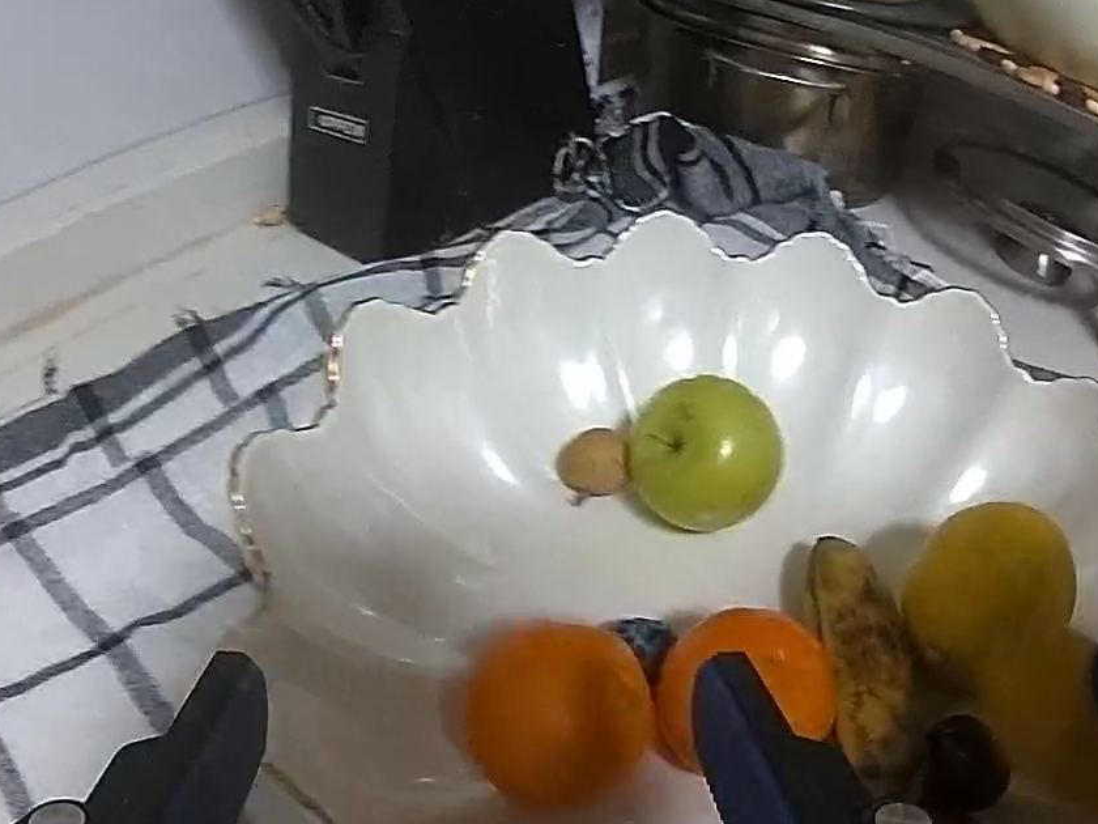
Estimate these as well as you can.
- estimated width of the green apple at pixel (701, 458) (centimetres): 4.8
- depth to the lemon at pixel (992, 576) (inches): 7.2
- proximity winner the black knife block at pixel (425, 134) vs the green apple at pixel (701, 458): green apple
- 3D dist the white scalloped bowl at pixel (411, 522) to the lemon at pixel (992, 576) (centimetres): 16.7
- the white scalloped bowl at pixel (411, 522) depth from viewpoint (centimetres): 23.7
